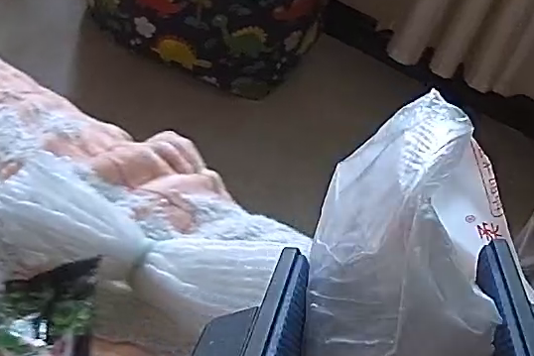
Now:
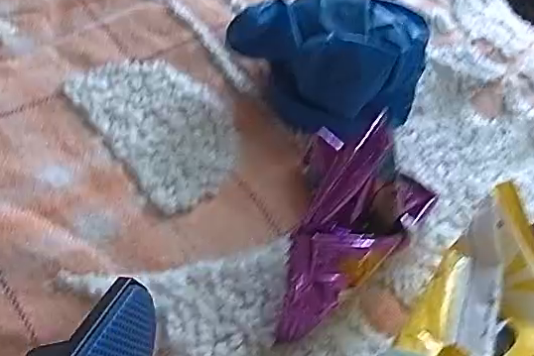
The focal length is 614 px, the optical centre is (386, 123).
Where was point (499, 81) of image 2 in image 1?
out of view
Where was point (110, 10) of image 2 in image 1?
out of view
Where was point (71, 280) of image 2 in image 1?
out of view
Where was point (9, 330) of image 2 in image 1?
out of view
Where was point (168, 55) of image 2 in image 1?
out of view
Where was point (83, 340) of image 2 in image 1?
on the gripper
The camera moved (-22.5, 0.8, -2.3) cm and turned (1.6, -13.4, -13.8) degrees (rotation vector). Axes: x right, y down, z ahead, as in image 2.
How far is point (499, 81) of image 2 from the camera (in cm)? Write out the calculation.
In image 1: out of view, so can't triangulate
Depth ≈ 28.5 cm
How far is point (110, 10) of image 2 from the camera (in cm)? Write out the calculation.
In image 1: out of view, so can't triangulate
Depth ≈ 20.8 cm
